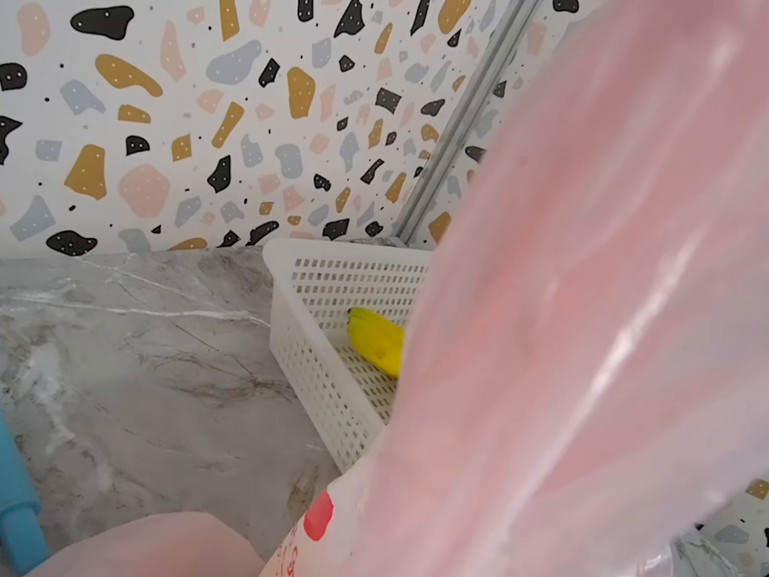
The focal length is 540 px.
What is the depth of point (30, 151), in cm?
46.4
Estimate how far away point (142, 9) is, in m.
0.452
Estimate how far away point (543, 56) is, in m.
0.788
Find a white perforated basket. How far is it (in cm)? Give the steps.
Location: (332, 278)
Edges: (328, 447), (348, 243)
Span in pixels = √((348 − 328)² + (447 − 243)²) = 205 px
True span ≈ 21.1 cm
Depth = focal length × true span ÷ span in pixels = 540 × 21.1 ÷ 205 = 55.6 cm
